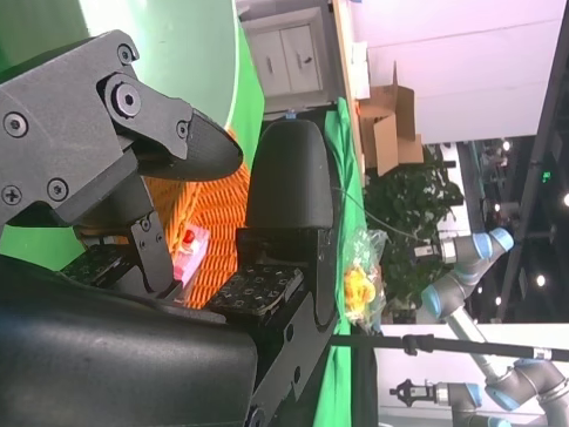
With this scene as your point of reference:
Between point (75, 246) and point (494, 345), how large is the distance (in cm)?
80.0

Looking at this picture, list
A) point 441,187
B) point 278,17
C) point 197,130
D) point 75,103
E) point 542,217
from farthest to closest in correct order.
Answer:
point 542,217
point 441,187
point 278,17
point 197,130
point 75,103

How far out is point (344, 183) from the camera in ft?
4.193

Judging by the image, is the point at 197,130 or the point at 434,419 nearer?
the point at 197,130

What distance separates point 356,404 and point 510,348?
46.1cm

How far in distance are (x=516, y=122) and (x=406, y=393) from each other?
205.0cm

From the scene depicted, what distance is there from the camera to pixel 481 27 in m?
2.418

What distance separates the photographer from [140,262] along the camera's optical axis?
0.502 feet

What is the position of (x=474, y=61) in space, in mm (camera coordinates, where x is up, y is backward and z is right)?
(825, -2552, 1031)

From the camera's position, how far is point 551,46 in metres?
2.490

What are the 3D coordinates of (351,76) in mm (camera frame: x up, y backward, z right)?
(671, -2289, 326)

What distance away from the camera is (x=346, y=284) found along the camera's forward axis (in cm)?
111.7

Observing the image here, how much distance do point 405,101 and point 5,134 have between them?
2.623m

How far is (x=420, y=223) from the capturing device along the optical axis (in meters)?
4.509

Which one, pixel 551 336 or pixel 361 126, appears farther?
pixel 361 126

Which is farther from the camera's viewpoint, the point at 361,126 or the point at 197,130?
the point at 361,126

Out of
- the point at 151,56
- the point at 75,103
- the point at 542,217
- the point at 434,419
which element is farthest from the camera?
the point at 542,217

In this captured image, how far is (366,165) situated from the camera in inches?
101.26

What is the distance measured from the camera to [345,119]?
1440 mm

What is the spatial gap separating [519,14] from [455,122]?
666 mm

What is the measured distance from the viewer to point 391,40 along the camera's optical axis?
8.174ft

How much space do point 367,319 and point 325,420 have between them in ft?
1.184

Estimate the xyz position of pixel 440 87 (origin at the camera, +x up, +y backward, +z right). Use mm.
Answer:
(720, -2675, 889)
